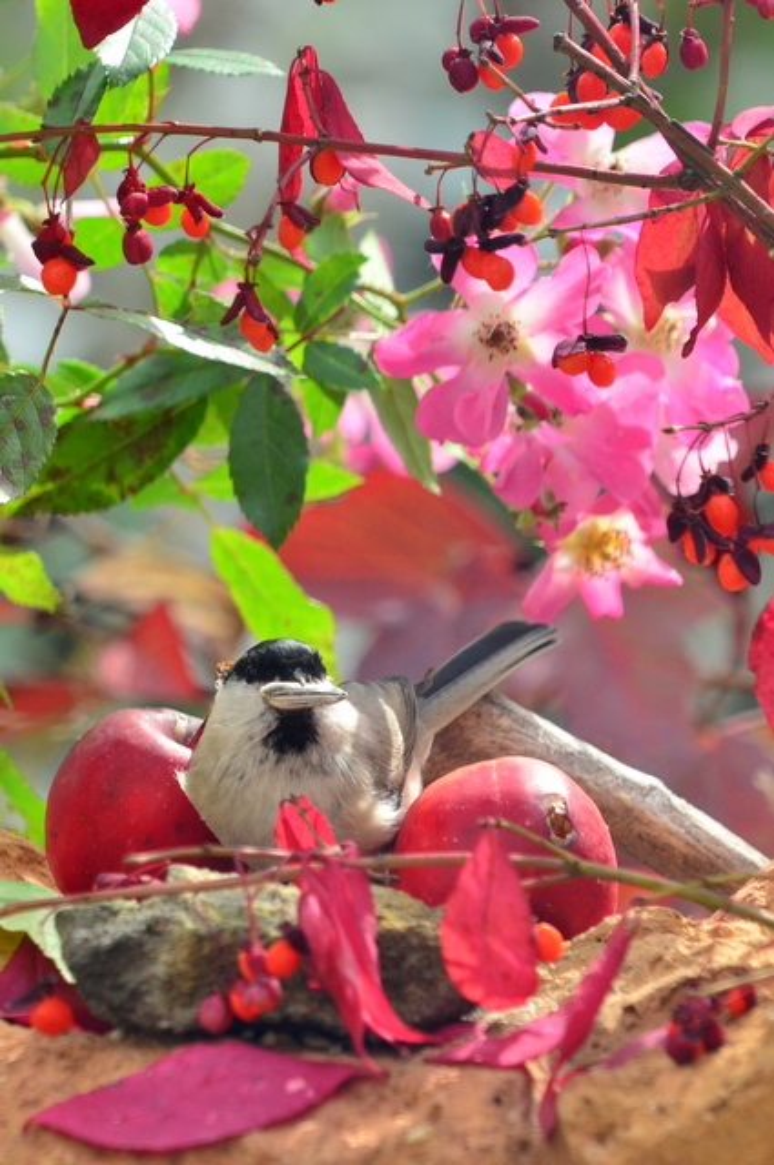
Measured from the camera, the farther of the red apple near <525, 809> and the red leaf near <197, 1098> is the red apple.
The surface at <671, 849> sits 20 inches from the camera.
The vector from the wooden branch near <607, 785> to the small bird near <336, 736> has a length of 3 inches.
